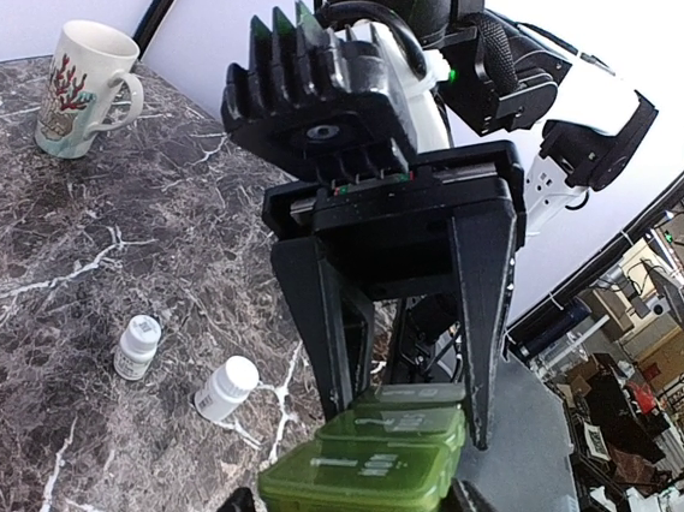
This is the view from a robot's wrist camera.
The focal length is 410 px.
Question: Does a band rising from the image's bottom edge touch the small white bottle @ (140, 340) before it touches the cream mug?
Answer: Yes

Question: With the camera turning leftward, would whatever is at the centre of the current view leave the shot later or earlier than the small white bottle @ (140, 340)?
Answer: Earlier

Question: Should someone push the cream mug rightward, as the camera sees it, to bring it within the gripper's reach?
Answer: Yes

